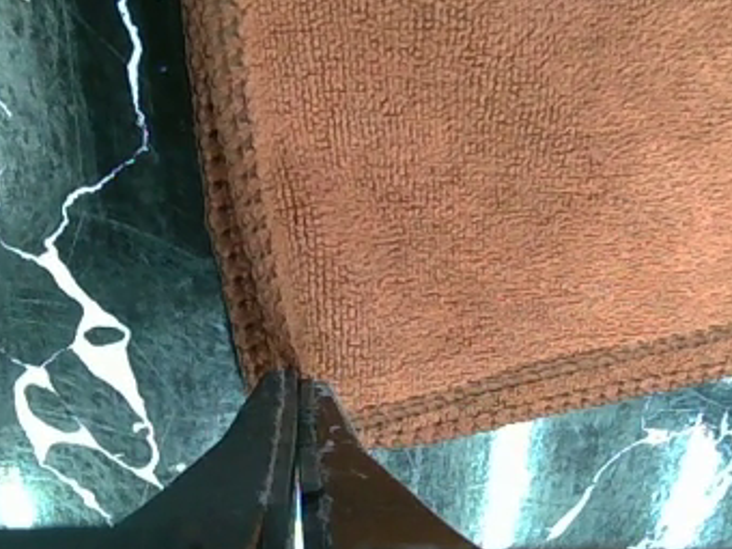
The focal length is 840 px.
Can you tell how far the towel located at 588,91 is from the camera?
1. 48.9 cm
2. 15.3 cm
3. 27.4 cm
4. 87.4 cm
2
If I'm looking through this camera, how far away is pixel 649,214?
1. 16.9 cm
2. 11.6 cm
1
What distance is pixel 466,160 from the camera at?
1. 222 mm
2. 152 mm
2
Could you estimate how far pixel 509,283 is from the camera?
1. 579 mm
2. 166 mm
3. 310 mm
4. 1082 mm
2
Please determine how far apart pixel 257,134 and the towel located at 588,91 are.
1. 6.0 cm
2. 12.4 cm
1
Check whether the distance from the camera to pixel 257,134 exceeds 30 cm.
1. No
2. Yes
1
